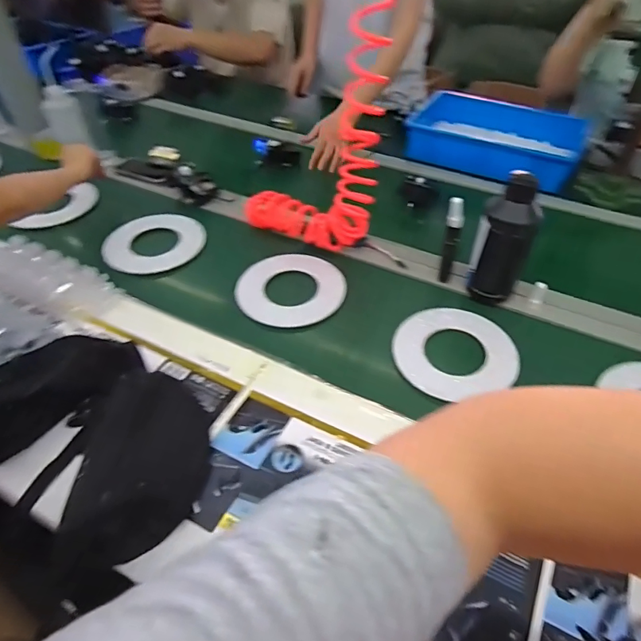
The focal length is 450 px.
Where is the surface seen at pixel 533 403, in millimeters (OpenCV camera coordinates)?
(102, 39, 207)

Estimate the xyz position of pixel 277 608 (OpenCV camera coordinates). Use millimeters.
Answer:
(-16, 108, 164)

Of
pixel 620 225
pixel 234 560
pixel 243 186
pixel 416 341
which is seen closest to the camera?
pixel 234 560

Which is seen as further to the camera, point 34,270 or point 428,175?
point 428,175

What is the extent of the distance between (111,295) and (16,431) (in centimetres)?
26.0

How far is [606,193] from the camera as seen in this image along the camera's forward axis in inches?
38.80

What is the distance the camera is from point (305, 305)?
0.809 meters

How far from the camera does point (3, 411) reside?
65.5 cm

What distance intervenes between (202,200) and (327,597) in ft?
3.231

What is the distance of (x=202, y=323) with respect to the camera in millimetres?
966

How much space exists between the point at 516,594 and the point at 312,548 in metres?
0.413

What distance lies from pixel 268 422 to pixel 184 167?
66.2 centimetres

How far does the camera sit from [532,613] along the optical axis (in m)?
0.457

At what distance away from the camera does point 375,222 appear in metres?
1.064

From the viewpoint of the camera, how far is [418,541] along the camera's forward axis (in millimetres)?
184

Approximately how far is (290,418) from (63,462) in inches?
12.23

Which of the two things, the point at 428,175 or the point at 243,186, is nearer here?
the point at 428,175

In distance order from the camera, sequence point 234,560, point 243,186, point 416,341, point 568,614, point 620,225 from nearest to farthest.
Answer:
point 234,560, point 568,614, point 416,341, point 620,225, point 243,186

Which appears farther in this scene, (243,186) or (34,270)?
(243,186)

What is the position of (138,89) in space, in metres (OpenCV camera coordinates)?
(-0.584, -0.740, 1.500)

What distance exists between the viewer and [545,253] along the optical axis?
1.132 meters

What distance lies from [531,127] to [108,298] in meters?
1.124

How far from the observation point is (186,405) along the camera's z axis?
61.3cm
